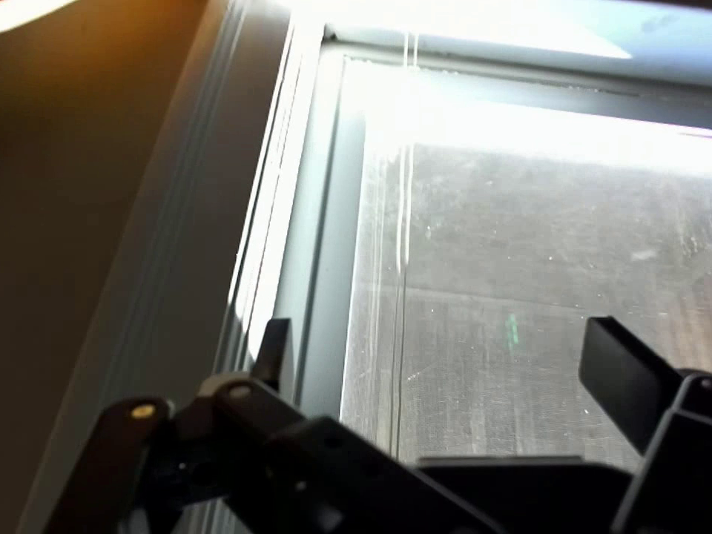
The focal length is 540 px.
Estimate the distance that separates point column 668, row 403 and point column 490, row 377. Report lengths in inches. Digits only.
14.1
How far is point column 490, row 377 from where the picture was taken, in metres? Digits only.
0.473
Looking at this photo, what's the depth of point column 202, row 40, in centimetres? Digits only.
50.5
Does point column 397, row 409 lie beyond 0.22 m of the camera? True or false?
True
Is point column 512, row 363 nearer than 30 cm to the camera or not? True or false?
False
